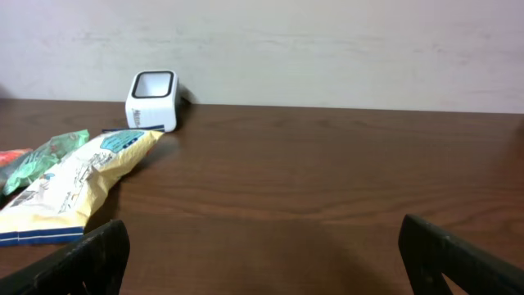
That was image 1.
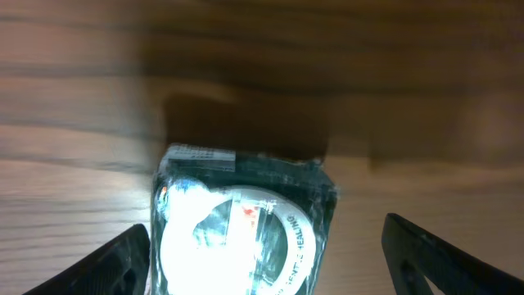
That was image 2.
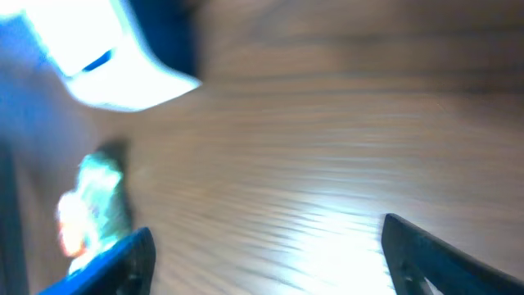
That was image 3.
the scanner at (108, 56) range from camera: 182 mm
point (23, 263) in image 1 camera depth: 264 mm
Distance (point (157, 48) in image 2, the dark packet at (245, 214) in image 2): 66 mm
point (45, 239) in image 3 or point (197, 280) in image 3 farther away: point (45, 239) in image 3
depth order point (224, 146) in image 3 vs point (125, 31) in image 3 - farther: point (224, 146) in image 3
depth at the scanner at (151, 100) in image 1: 465 mm
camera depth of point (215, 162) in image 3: 234 mm
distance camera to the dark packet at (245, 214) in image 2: 80 mm
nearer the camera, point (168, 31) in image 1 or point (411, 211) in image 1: point (411, 211) in image 1
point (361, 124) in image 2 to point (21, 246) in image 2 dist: 154 mm
